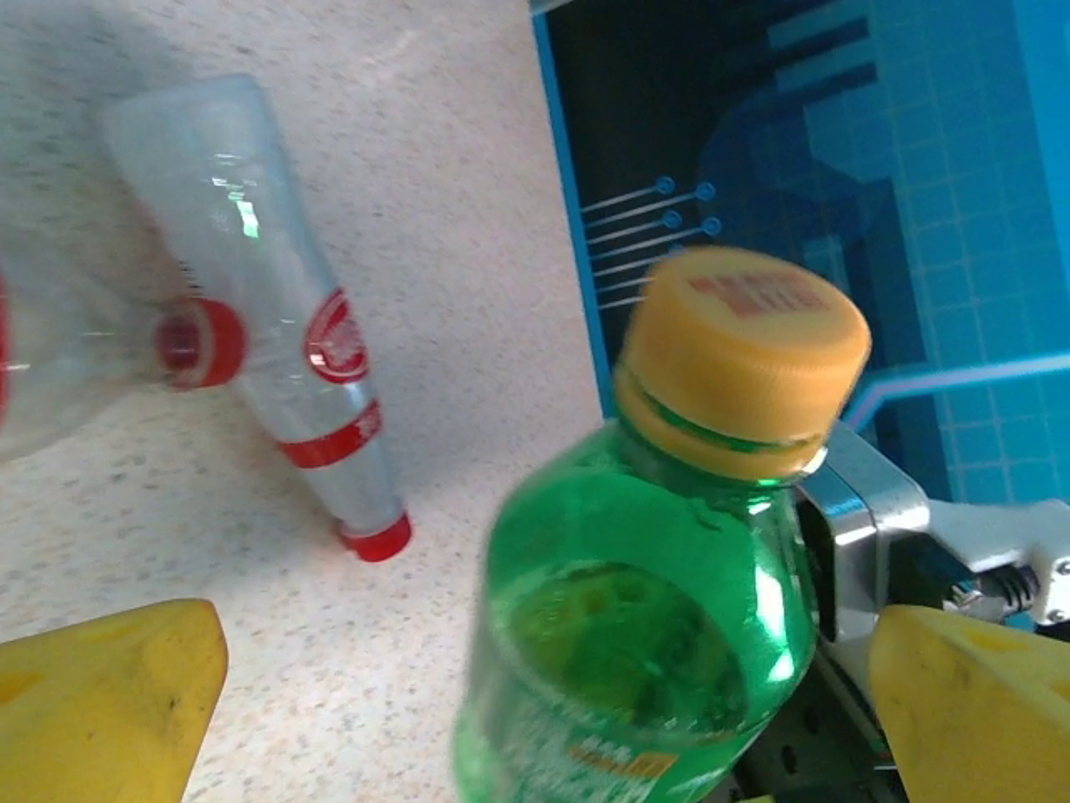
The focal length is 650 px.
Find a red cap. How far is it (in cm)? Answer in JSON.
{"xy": [373, 547], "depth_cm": 29.7}
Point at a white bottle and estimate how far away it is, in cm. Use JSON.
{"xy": [198, 151], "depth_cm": 20.4}
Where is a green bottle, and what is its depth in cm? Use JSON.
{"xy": [644, 619], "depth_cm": 9.8}
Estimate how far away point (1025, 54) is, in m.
0.548
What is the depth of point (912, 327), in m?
0.595
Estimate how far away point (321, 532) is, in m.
0.297
